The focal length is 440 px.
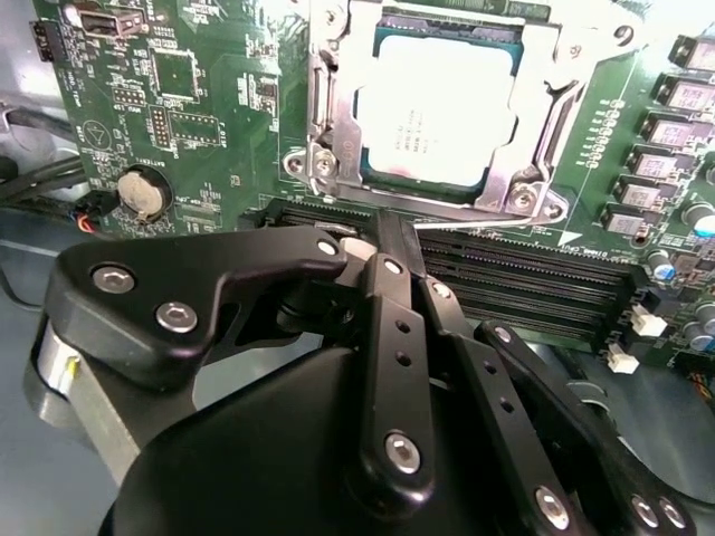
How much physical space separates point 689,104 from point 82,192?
0.813 ft

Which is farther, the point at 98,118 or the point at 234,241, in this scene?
the point at 98,118

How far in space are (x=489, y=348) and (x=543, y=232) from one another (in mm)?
73

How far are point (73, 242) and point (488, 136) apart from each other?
205 millimetres

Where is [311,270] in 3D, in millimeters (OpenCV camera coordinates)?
(-11, 2, 107)

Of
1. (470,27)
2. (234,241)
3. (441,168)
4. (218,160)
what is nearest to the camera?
(234,241)

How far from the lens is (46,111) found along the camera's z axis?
0.197 m

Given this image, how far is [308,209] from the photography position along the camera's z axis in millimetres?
174

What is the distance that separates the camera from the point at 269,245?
0.105 m

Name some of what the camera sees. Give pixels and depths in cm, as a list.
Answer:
- cpu (441, 106): 13.6 cm
- metal bracket (325, 124): 14.9 cm

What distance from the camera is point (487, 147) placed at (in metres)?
0.141

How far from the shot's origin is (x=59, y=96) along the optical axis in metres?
0.190

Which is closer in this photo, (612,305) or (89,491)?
(89,491)

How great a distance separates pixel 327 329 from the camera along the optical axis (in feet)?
0.379

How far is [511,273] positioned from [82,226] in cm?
17.4

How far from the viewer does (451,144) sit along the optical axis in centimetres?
14.3

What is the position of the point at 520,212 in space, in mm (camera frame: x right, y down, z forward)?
(57, -18, 153)

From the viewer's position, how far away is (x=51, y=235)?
0.226 m
